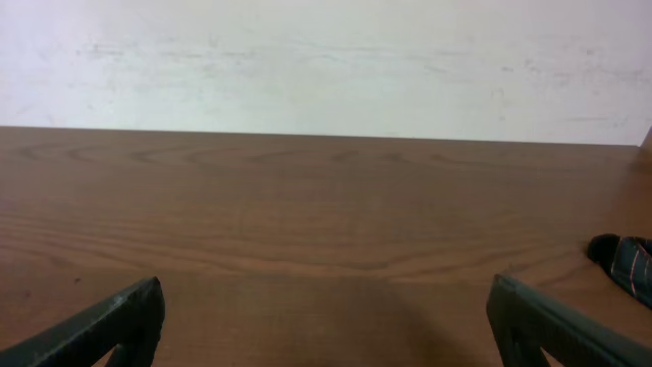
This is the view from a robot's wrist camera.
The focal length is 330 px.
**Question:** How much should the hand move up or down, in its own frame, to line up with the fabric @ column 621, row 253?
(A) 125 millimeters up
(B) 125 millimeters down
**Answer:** B

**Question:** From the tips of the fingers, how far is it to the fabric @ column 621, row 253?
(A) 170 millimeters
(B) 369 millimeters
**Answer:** B

